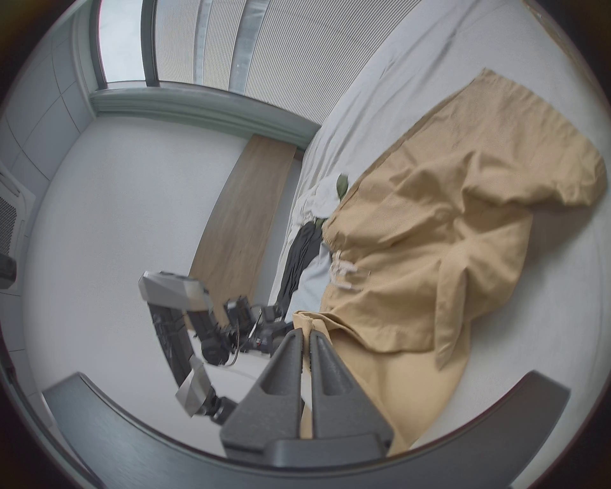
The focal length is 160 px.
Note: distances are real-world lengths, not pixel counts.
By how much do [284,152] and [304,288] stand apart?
1.17 metres

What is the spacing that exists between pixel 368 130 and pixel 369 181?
0.735 feet

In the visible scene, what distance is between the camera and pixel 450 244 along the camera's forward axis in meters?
0.14

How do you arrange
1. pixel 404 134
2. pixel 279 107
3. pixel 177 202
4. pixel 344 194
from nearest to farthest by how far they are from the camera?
pixel 404 134, pixel 344 194, pixel 177 202, pixel 279 107

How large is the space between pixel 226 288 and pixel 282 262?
14.03 inches

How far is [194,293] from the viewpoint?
0.933 ft

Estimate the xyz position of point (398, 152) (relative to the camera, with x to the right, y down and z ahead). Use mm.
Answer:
(174, -172, 253)

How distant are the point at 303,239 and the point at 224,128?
1.31 metres

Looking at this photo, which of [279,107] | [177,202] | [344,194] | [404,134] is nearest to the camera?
[404,134]

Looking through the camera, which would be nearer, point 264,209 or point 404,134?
point 404,134

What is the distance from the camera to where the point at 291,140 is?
3.969 feet

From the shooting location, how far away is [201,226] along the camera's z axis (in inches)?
36.39

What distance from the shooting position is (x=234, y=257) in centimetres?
91.2

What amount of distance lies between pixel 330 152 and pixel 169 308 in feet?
2.43

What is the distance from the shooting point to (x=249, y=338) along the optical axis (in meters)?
0.29

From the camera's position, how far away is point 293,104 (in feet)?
3.33

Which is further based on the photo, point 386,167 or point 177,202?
point 177,202

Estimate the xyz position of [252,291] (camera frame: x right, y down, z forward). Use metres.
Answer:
(-0.300, 0.263, 0.895)

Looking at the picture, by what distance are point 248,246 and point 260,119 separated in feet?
3.13

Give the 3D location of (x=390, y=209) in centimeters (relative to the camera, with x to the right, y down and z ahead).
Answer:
(11.4, -4.8, 20.3)

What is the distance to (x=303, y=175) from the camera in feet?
3.41

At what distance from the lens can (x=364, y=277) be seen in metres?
0.25

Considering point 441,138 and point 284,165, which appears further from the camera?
point 284,165
